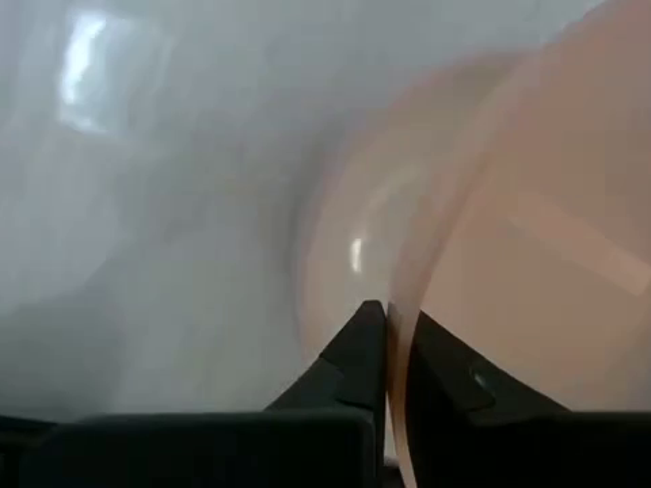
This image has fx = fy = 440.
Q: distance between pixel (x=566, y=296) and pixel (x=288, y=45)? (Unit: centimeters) 16.7 centimeters
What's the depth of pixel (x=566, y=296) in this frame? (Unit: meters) 0.145 meters
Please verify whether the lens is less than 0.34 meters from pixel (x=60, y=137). yes
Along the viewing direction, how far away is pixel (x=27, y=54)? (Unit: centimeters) 19.0 centimeters
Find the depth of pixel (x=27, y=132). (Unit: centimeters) 19.6 centimeters
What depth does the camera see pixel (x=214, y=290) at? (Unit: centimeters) 23.3 centimeters
